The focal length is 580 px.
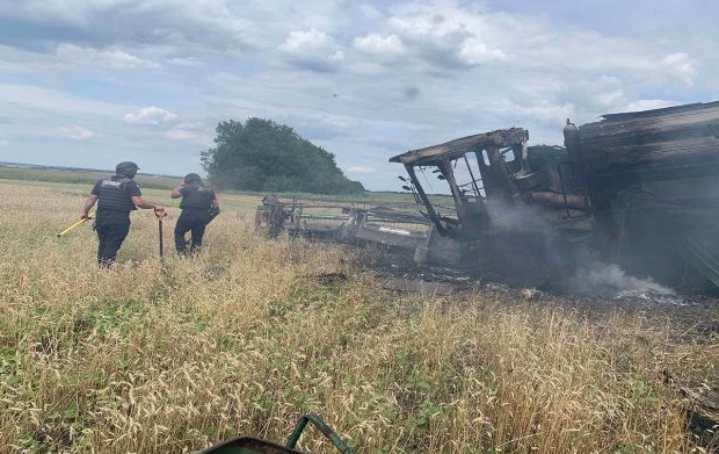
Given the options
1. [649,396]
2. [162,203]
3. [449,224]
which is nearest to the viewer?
[649,396]

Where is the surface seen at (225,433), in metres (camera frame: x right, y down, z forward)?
(-0.80, 1.23, 3.44)

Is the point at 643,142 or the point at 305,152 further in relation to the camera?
the point at 305,152

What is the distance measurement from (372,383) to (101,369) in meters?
1.90

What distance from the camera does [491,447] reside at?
11.4ft

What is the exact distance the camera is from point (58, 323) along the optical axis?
15.9 feet

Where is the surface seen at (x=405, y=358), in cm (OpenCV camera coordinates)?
(39, 112, 493)

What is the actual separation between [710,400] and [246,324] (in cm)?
389

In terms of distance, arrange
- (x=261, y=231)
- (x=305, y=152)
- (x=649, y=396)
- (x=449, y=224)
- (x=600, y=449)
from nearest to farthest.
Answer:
(x=600, y=449), (x=649, y=396), (x=449, y=224), (x=261, y=231), (x=305, y=152)

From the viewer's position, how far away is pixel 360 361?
452 cm

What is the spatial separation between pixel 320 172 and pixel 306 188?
4.41 metres

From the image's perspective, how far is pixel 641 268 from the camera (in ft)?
34.5

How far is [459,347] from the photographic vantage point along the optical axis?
5372 mm

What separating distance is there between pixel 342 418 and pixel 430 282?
6.39 meters

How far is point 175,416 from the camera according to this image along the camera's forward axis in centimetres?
344

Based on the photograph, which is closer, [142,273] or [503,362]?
[503,362]

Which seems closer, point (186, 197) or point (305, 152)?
point (186, 197)

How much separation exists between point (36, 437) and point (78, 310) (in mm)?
1955

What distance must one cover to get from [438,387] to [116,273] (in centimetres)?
426

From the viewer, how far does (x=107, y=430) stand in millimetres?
3231

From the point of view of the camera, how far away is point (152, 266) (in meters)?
7.61

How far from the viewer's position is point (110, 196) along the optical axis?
8.64m

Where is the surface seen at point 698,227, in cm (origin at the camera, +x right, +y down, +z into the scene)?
(567, 0, 961)
